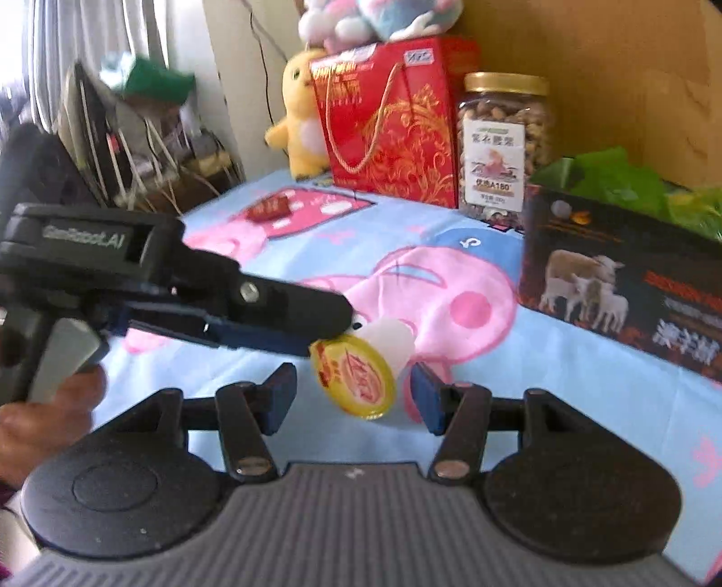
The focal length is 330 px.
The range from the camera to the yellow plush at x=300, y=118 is 18.7 in.
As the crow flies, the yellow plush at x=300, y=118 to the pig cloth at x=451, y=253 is 13.8 in.
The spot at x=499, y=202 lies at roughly 11.9 in from the camera.
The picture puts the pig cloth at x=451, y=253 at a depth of 10.9 in.
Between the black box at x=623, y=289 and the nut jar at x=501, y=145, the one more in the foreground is the black box.
